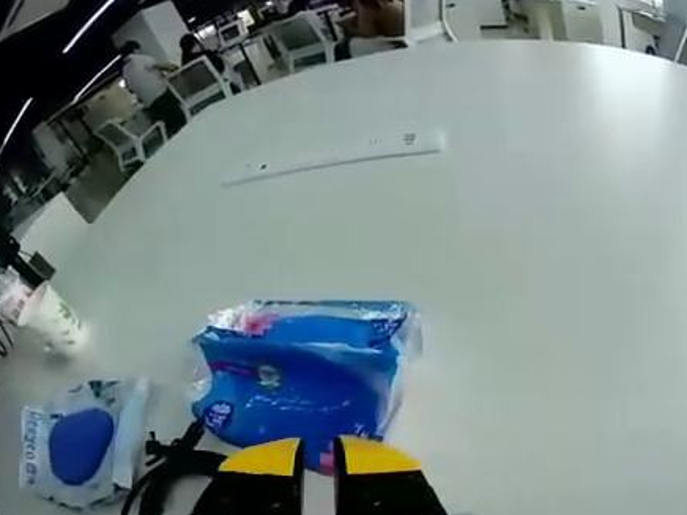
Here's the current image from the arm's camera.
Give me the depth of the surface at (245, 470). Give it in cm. 7.3
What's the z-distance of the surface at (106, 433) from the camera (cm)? 17.9
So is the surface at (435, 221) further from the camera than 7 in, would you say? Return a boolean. true
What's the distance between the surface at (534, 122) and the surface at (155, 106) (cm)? 352.0
